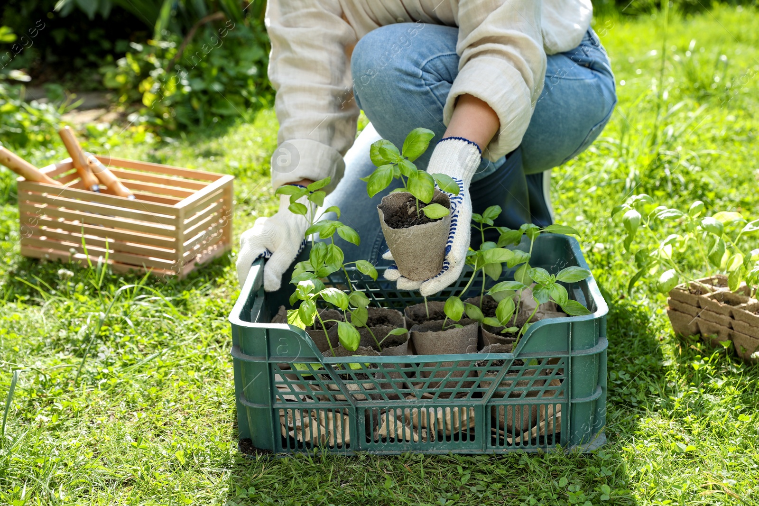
(1) What's the range from the camera to the wooden crate at (129,225)? Use cm.
Solution: about 145 centimetres
(2) Who's farther from the camera here, the green plastic crate at (423,383) or the wooden slat at (100,208)?
Solution: the wooden slat
(3) In this picture, how far from the camera is the white knitted glove at (460,234)? Use cm.
Solution: about 112 centimetres
